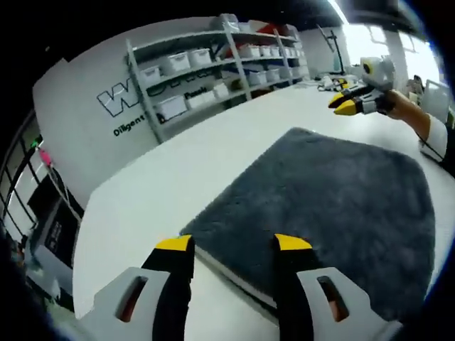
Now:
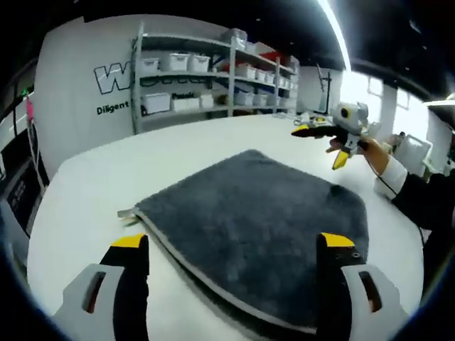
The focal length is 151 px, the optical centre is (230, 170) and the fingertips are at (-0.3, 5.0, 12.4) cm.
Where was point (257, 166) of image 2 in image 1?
[308, 146]
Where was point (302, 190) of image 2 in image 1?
[363, 165]
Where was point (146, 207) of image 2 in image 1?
[194, 233]
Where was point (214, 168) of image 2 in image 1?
[263, 159]
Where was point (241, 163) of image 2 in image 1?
[289, 147]
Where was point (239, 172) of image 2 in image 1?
[292, 157]
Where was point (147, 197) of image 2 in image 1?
[192, 220]
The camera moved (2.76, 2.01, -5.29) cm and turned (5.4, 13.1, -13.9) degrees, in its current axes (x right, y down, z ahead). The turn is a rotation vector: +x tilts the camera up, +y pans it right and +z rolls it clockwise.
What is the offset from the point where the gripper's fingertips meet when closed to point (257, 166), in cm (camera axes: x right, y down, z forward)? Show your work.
Match in image 1: (308, 146)
Lens distortion: too large to triangulate
Depth ≈ 35.6 cm
Right of the camera ≈ 6.6 cm
Down from the camera ≈ -0.9 cm
Offset = (right, down, depth) − fingertips = (6.6, -0.9, 35.6) − (-0.3, 5.0, 12.4) = (6.9, -5.9, 23.2) cm
Between the fingers? no
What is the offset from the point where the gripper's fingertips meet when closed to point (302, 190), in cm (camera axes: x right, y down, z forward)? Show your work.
Match in image 1: (363, 165)
Lens distortion: too large to triangulate
Depth ≈ 27.6 cm
Right of the camera ≈ 14.5 cm
Down from the camera ≈ 4.0 cm
Offset = (right, down, depth) − fingertips = (14.5, 4.0, 27.6) − (-0.3, 5.0, 12.4) = (14.8, -1.0, 15.2) cm
Between the fingers? no
